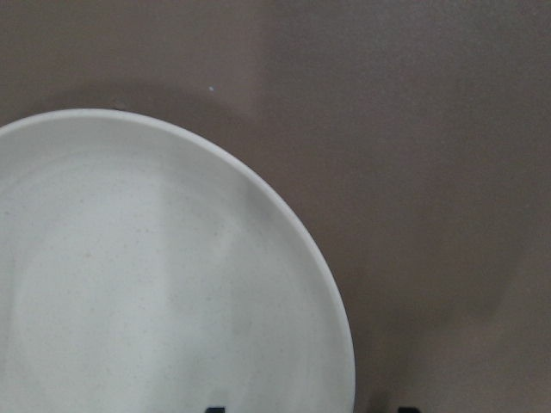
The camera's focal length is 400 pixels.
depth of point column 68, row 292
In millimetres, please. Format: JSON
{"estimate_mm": 181}

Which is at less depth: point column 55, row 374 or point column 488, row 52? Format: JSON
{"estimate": "point column 488, row 52"}

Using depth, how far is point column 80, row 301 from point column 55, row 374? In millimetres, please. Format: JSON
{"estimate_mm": 39}

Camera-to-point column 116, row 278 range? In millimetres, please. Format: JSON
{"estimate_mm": 178}

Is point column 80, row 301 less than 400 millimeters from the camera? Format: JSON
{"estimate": true}

